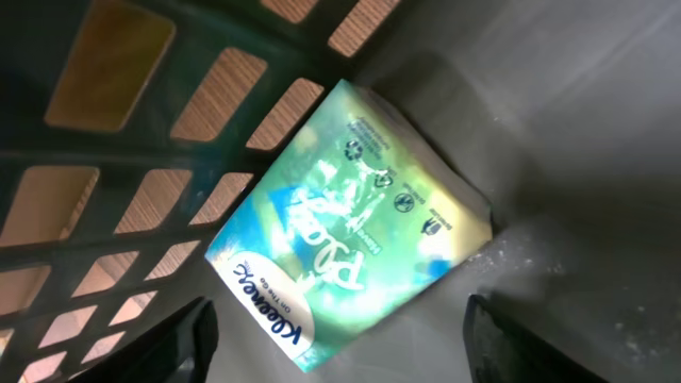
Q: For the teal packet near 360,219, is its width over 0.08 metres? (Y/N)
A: N
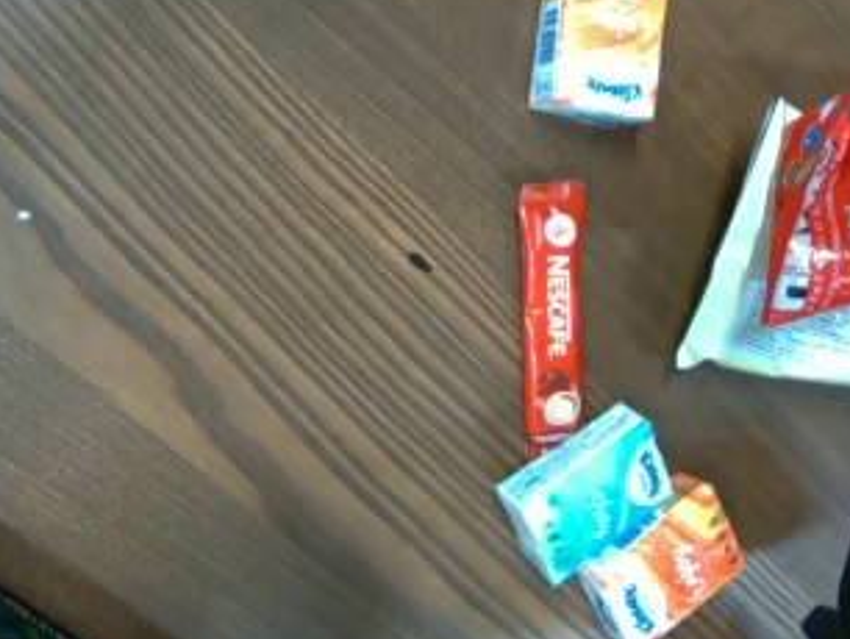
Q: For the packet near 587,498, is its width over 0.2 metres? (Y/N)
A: N
